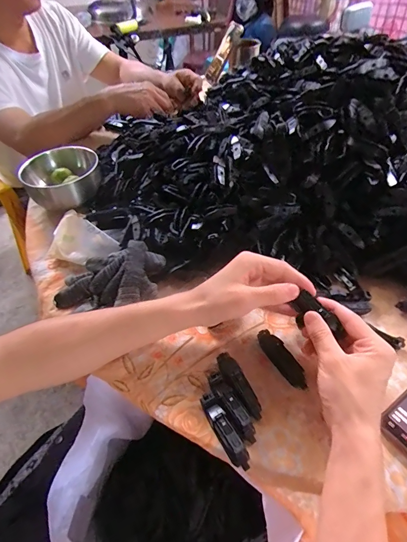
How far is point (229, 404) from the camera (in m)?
0.320
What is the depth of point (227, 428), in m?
0.309
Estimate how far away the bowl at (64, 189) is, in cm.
53.2
